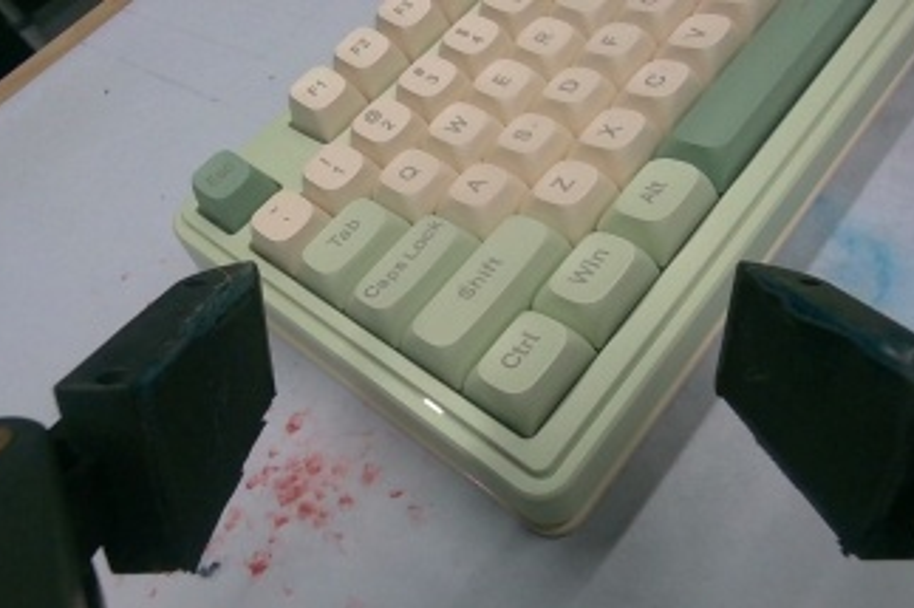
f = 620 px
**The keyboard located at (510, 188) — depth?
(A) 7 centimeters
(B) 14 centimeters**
B

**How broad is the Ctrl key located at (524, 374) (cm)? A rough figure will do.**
2 centimeters.

